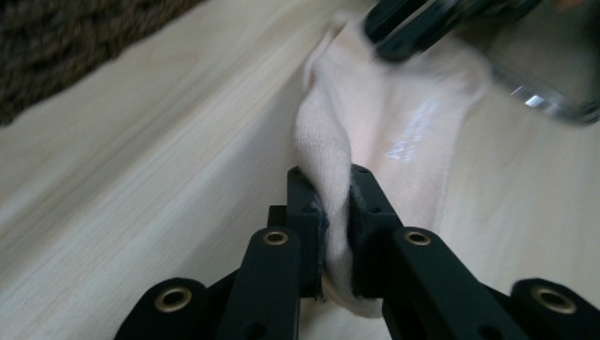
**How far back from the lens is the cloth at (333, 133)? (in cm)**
roughly 11.0 centimeters

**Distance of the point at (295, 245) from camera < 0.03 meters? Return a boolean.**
false

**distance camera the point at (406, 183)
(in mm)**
roughly 143 millimeters

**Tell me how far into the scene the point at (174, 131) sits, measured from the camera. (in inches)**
roughly 5.5 inches

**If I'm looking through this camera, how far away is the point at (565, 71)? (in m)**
roughly 0.227 meters

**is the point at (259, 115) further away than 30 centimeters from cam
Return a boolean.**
false

